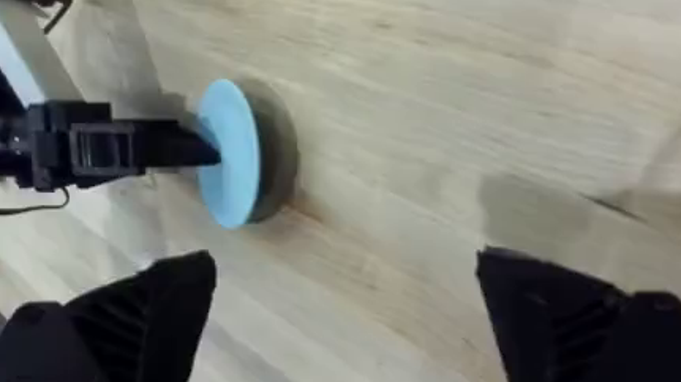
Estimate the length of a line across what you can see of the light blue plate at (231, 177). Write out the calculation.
True span ≈ 11.3 cm
Edges: (229, 81), (229, 228)
Apparent span = 228 − 81 = 147 px
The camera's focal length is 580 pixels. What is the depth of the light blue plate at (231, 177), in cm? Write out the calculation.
Depth = focal length × true span / apparent span = 580 × 11.3 / 147 = 44.6 cm
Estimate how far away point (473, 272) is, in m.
0.35
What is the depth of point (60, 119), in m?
0.42
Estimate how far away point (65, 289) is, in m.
0.68
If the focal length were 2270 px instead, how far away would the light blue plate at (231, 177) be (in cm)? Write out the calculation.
Depth = focal length × true span / apparent span = 2270 × 11.3 / 147 = 174.5 cm
